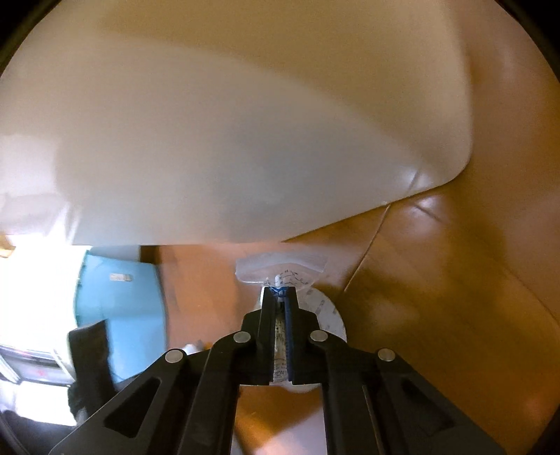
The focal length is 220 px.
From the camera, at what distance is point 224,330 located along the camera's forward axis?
10.17 inches

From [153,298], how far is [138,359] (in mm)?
284

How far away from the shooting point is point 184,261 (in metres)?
0.41

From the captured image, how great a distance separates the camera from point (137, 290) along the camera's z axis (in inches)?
26.99

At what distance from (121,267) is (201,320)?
27.28 inches

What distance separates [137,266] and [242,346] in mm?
976

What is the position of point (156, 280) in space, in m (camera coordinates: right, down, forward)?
(-0.514, 0.172, 0.793)

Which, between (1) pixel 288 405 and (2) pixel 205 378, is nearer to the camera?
(2) pixel 205 378

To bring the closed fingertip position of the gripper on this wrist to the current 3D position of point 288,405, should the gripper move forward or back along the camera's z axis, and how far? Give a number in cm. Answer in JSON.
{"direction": "forward", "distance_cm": 2.6}

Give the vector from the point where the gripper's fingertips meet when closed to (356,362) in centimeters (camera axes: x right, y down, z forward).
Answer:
(2.4, 0.3, -7.1)

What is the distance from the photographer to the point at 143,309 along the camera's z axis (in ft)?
2.09

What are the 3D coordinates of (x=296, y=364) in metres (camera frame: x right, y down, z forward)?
(0.006, 0.041, 0.062)

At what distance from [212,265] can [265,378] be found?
24.1cm

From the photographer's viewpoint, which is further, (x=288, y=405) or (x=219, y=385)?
(x=288, y=405)

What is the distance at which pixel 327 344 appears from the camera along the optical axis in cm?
6.9

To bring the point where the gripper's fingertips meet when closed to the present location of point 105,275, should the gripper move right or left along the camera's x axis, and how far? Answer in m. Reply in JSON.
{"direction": "left", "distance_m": 0.697}

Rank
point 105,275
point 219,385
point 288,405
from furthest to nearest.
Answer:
point 105,275
point 288,405
point 219,385

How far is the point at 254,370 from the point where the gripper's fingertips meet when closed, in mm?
69

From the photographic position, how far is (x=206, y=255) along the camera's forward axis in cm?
30.8

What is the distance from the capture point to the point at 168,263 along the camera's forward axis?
1.835 feet

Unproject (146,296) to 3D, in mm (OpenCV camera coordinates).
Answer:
(-504, 216, 690)

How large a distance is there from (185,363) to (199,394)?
0.02 metres

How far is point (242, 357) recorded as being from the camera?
0.219 ft

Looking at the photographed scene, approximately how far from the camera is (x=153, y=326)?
25.47 inches

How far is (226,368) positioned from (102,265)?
96.9 cm

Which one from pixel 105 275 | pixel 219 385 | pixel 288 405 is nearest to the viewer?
pixel 219 385
